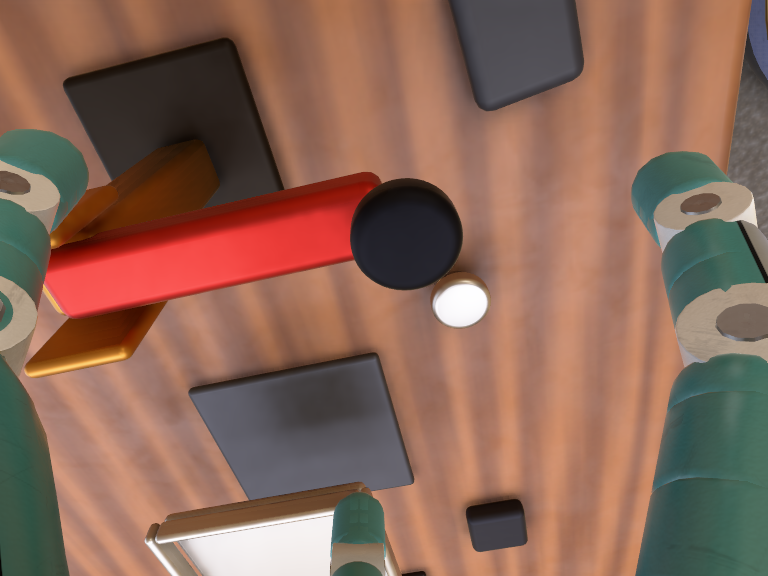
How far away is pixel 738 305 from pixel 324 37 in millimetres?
227

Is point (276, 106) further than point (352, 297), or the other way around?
point (352, 297)

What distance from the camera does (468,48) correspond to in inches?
9.13

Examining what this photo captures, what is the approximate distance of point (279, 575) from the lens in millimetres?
298

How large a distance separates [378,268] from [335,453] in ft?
0.944

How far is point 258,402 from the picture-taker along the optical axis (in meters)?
0.352

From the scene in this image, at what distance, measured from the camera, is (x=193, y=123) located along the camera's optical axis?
9.87 inches

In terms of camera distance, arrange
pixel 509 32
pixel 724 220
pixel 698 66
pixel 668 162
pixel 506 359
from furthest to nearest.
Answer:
pixel 506 359 > pixel 698 66 > pixel 509 32 > pixel 668 162 > pixel 724 220

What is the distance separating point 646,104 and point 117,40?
0.273 metres

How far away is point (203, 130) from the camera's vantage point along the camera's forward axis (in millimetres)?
253

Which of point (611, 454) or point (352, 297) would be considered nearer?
point (352, 297)

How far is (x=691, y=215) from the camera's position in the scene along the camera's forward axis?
92 millimetres

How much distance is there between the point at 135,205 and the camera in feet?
0.588

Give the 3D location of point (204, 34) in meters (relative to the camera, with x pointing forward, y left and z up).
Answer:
(0.239, 0.088, 0.124)

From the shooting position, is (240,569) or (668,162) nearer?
(668,162)

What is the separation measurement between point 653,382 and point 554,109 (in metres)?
0.223

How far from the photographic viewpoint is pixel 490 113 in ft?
0.860

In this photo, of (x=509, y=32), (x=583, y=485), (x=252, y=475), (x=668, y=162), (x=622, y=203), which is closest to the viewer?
(x=668, y=162)

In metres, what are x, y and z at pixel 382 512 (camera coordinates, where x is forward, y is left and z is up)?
(0.173, 0.001, -0.079)

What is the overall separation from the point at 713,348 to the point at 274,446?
1.158 feet

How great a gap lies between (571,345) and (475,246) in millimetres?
108

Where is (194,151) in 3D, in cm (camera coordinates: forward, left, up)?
(24.1, 9.3, 6.7)

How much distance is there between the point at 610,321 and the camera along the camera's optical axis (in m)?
0.335
